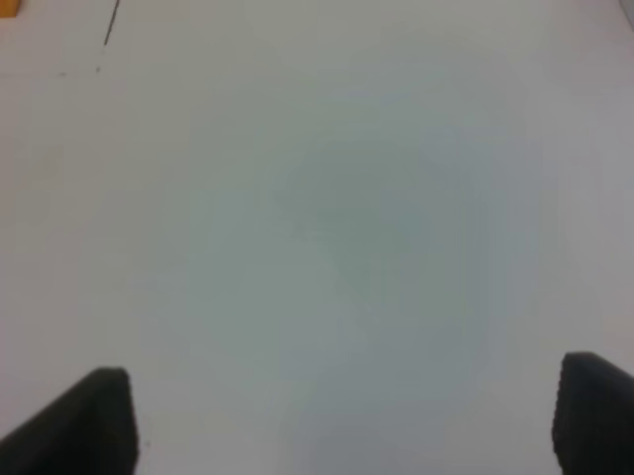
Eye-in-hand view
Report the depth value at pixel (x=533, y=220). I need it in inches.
16.6
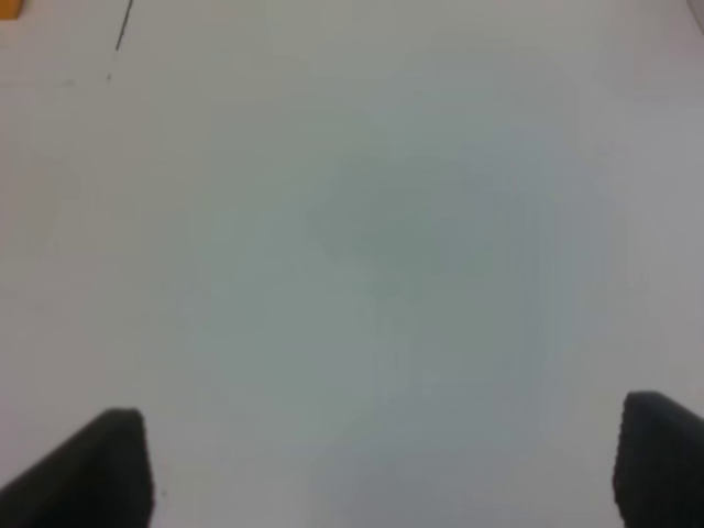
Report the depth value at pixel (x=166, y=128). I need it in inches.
18.7
